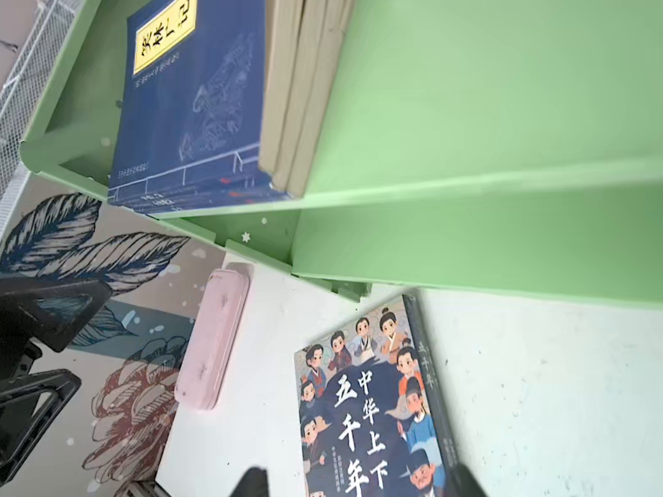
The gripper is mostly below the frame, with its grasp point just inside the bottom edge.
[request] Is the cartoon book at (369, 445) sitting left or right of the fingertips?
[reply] Right.
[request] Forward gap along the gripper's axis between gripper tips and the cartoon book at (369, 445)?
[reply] Approx. 23.2 centimetres.
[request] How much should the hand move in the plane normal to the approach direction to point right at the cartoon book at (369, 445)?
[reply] 1.6 centimetres to the right; 27.3 centimetres down.
